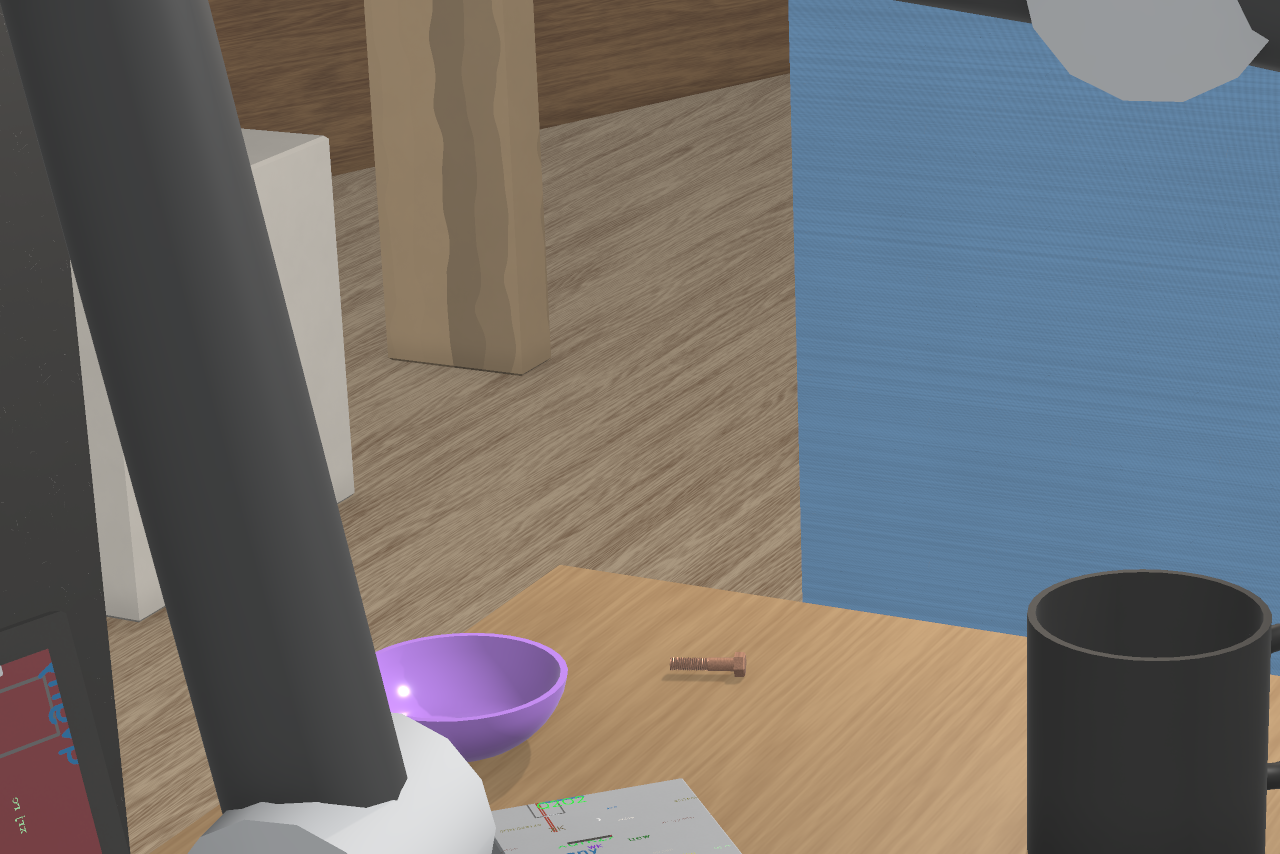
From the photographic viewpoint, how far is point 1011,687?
130.2 centimetres

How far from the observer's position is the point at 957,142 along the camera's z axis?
1.621 meters

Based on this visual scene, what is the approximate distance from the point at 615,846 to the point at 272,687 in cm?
23.3

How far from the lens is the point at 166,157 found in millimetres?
876

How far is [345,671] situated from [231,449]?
0.079 meters

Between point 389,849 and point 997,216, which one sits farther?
point 997,216

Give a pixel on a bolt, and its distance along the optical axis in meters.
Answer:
(712, 664), 1.323 meters

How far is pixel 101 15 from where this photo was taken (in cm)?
86.3

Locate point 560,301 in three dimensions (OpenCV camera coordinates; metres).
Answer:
(-0.109, -0.172, 4.209)

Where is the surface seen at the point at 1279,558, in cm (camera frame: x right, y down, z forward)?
(33.4, 6.9, 160.8)

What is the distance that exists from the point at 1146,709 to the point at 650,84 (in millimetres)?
4294

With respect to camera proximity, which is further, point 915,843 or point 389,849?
point 915,843

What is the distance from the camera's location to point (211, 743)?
3.061 ft

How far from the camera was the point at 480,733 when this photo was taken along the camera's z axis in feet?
4.015

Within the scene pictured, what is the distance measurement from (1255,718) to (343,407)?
2415 millimetres

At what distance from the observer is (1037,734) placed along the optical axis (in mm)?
1126

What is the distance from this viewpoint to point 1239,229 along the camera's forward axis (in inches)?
61.54

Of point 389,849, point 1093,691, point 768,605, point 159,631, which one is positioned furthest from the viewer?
point 159,631
